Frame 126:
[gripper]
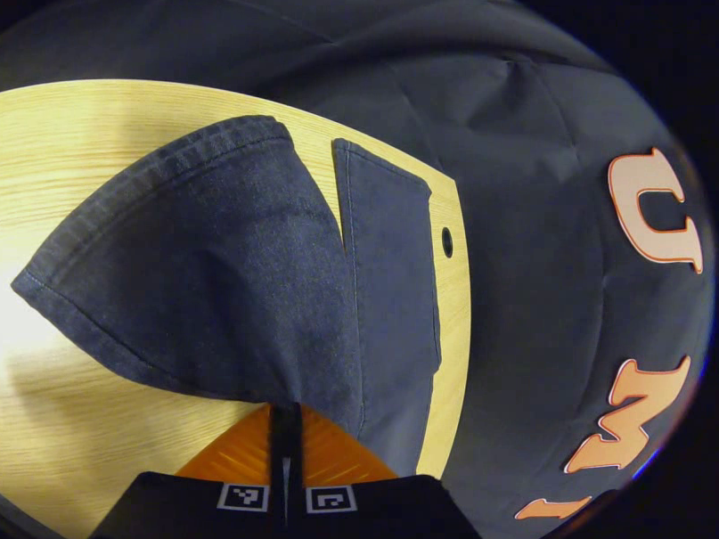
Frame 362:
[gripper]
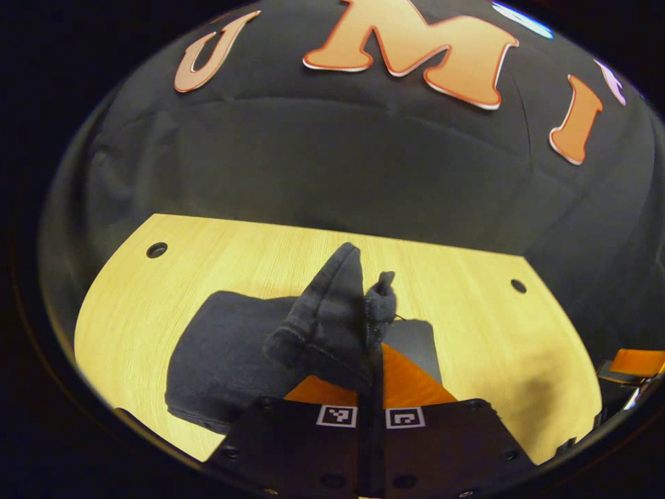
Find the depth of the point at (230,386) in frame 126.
13.9 centimeters or so.
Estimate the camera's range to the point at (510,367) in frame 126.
Estimated at 59.7 centimeters.
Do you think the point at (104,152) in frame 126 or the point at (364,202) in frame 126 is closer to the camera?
The point at (104,152) in frame 126, I think.
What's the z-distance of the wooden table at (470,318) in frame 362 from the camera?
Looks like 31.8 centimeters.
